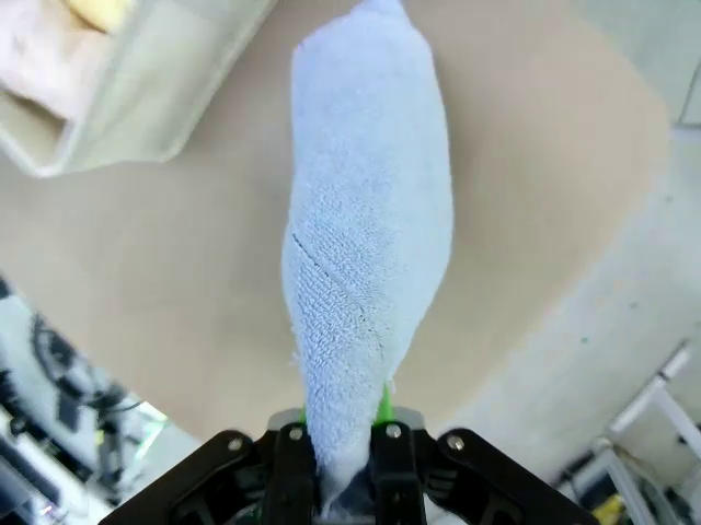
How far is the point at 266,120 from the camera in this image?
0.304m

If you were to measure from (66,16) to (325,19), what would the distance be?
8.34 inches

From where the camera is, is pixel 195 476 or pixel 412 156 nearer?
pixel 195 476

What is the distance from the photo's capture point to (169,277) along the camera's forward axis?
36.3 cm

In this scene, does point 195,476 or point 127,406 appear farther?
point 127,406

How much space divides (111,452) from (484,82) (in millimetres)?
855

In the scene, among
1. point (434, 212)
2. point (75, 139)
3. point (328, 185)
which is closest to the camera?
point (328, 185)

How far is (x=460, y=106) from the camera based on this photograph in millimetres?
285

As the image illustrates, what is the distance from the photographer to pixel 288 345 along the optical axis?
0.373 m

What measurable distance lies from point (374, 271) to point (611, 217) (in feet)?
0.959

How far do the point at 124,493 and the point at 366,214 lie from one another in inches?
35.99

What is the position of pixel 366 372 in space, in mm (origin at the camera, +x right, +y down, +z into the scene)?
(4, 28, 108)

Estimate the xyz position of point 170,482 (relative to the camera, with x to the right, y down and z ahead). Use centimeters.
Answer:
(-4.5, 5.3, 8.1)

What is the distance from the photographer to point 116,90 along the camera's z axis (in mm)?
186

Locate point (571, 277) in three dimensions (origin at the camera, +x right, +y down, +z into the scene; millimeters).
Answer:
(199, 7, 323)

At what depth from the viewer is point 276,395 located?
396 millimetres

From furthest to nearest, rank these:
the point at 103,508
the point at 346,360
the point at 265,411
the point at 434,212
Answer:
the point at 103,508, the point at 265,411, the point at 434,212, the point at 346,360

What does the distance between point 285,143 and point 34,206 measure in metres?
0.322

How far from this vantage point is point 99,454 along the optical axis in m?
0.629

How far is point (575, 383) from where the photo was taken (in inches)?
54.25

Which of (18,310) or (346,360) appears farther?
(18,310)

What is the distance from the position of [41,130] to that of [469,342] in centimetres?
40.6

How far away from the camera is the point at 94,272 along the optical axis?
1.225 feet
